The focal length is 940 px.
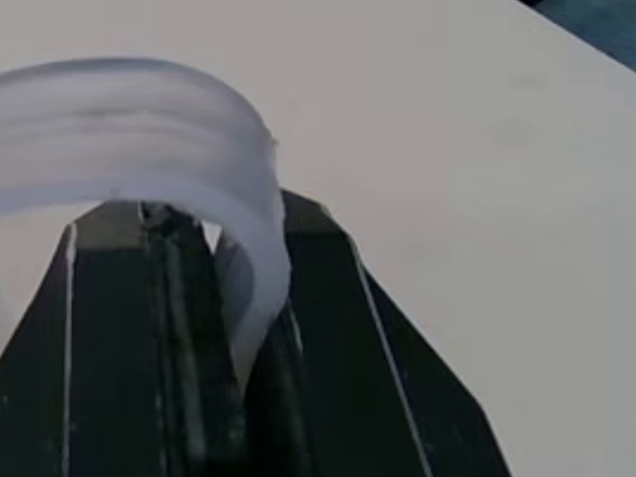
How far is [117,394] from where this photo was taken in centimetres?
6.0

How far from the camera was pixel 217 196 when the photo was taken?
68 millimetres

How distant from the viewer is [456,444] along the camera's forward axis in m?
0.064

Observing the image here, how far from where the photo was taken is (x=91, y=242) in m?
0.073

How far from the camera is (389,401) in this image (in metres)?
0.065

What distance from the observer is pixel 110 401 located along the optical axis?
6.0cm

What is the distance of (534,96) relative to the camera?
23.5cm
